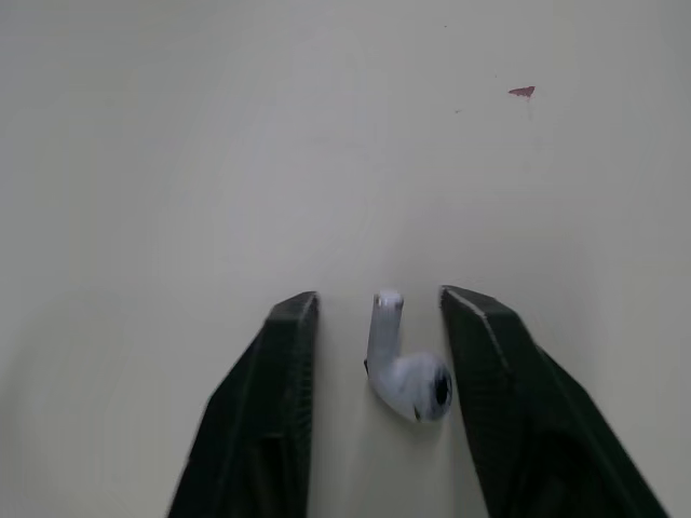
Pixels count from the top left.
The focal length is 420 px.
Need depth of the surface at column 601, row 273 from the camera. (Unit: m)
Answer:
approximately 0.104m
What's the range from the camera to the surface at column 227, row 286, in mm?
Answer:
approximately 106mm
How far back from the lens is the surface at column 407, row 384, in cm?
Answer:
approximately 8.5cm
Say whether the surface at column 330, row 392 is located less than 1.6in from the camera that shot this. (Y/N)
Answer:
N
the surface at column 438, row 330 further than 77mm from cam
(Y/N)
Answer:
Y
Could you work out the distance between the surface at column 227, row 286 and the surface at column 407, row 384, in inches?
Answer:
approximately 2.0in
